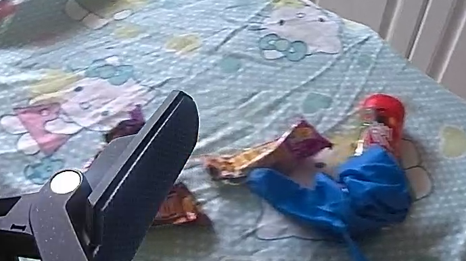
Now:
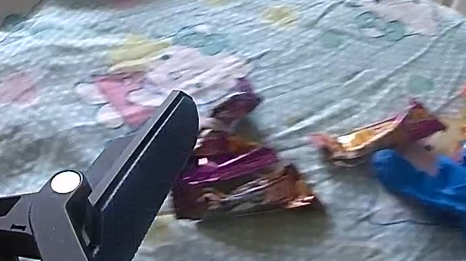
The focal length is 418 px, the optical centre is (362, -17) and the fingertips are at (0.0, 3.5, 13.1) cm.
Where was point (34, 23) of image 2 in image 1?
out of view
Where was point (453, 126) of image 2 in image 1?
[342, 143]
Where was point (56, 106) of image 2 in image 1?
out of view
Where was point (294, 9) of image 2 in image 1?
[198, 36]
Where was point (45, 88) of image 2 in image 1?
out of view
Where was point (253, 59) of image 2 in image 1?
[156, 87]
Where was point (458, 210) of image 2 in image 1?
[335, 226]
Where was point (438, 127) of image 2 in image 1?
[323, 145]
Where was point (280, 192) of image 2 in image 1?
[169, 209]
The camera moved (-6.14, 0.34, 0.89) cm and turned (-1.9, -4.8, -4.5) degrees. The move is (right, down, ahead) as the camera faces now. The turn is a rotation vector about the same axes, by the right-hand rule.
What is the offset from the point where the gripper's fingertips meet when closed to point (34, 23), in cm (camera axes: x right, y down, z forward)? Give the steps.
Match in image 1: out of view, so can't triangulate
Depth by eye ≈ 23.9 cm
Right of the camera ≈ -24.5 cm
Down from the camera ≈ 3.0 cm
Offset = (right, down, depth) − fingertips = (-24.5, 3.0, 23.9) − (0.0, 3.5, 13.1) = (-24.5, -0.5, 10.8) cm
Is that point where the fingertips would close? no
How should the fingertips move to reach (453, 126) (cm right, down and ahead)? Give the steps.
Match in image 1: (342, 143)
Lens distortion: too large to triangulate
Depth by eye ≈ 28.9 cm
Right of the camera ≈ 6.7 cm
Down from the camera ≈ 10.5 cm
Offset = (right, down, depth) − fingertips = (6.7, 10.5, 28.9) − (0.0, 3.5, 13.1) = (6.7, 7.0, 15.8) cm
Is that point where the fingertips would close? no
